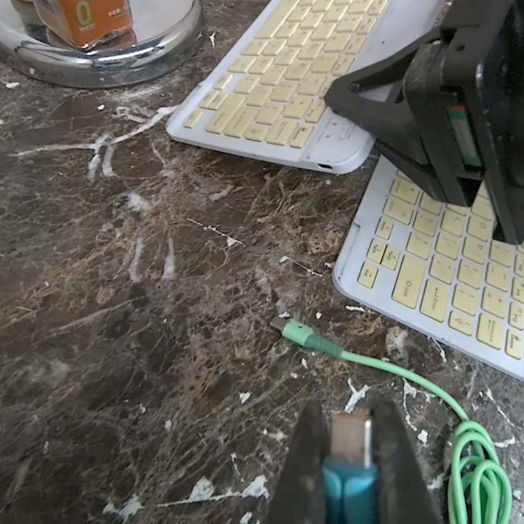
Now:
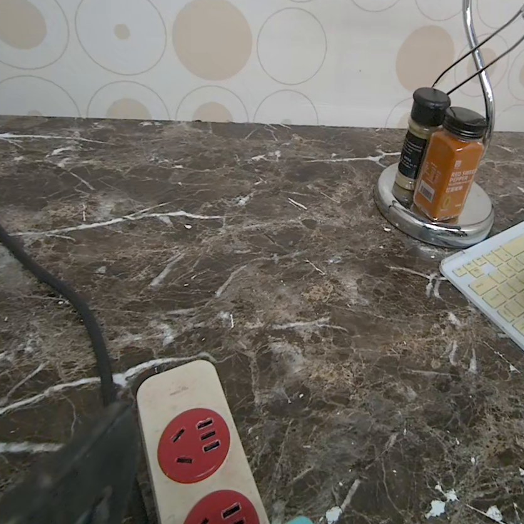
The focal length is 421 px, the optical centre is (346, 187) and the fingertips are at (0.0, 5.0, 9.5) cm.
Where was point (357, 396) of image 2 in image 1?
out of view
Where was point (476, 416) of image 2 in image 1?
[173, 349]
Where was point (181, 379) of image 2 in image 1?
out of view
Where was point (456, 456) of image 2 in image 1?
[141, 434]
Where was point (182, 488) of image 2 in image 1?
out of view
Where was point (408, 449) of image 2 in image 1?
[53, 475]
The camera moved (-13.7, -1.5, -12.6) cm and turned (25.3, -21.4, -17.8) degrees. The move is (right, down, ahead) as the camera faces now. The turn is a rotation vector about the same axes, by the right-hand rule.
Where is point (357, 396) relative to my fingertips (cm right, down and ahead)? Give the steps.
Same point in image 1: out of view, so can't triangulate
Depth by eye ≈ 30.0 cm
Right of the camera ≈ 0.8 cm
Down from the camera ≈ 13.9 cm
Offset = (right, down, depth) - fingertips = (0.8, 13.9, 30.0) - (0.0, 5.0, 9.5) = (0.8, 8.9, 20.5) cm
Between the fingers? no
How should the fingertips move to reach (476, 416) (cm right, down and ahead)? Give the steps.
Same point in image 1: (173, 349)
Lens distortion: small
Corrected for the turn = (173, 349) rotated by (-25.3, 21.4, 17.8) degrees = (237, 530)
Shift in x = 237 - 476 = -239 px
Pixels from centre = 237 - 346 = -109 px
Depth = (focal length * move right - pixels from centre * move ahead) / shift = (421 * (-13.7) - (-109) * (-12.6)) / (-239) = (-5767.7 - 1373.4) / (-239) = -7141.1 / (-239) = 29.9 cm
Right of the camera ≈ 9.2 cm
Down from the camera ≈ 15.2 cm
Offset = (right, down, depth) - fingertips = (9.2, 15.2, 29.9) - (0.0, 5.0, 9.5) = (9.2, 10.2, 20.4) cm
Between the fingers? no
